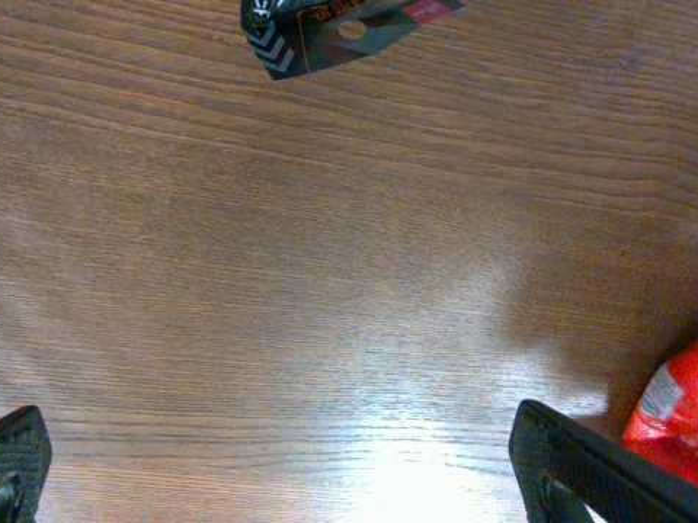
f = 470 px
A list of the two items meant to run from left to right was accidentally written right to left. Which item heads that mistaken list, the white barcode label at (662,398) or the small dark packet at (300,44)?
the white barcode label
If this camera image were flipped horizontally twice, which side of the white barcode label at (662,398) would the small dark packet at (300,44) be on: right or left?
left
